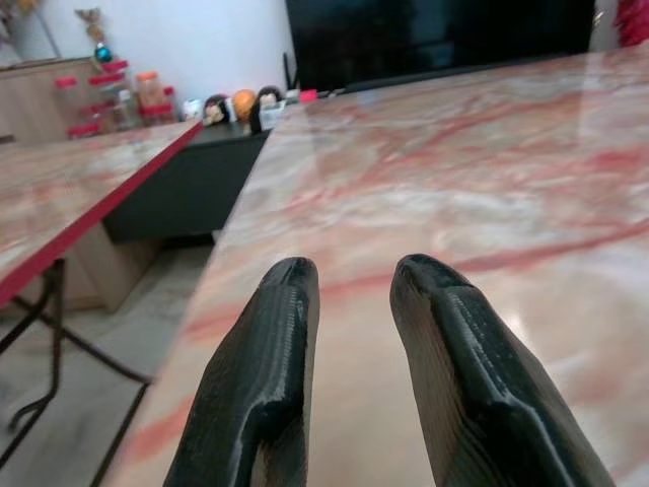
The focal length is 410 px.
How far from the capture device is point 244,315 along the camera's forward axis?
7.4cm

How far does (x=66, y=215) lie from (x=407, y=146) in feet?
1.395

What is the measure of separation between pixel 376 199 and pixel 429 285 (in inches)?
11.31

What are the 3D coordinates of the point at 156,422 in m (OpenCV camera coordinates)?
(-0.075, 0.078, 0.179)

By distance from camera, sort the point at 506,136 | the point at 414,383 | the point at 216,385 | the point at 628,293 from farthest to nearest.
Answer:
the point at 506,136 → the point at 628,293 → the point at 414,383 → the point at 216,385

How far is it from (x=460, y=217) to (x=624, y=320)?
0.131 meters

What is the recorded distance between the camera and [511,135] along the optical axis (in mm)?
471

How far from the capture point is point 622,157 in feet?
1.193

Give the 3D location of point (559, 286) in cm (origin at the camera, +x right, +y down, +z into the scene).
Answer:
(12.2, 2.3, 21.9)

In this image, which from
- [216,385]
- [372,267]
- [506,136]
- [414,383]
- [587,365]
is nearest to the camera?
[216,385]

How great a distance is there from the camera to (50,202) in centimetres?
55.6

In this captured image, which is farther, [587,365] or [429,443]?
[587,365]

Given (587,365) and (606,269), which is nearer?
(587,365)

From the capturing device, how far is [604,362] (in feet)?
0.565

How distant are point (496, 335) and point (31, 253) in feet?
1.634

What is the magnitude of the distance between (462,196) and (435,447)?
0.948 ft

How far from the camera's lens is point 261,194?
1.361 ft

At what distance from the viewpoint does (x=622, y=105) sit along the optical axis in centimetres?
51.5

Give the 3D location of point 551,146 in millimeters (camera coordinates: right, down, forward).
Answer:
(226, -98, 419)

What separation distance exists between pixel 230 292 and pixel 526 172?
0.901 ft

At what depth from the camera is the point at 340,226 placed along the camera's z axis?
32.0 centimetres

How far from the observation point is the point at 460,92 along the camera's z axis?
758 millimetres

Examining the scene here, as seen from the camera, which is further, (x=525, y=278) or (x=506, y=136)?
(x=506, y=136)
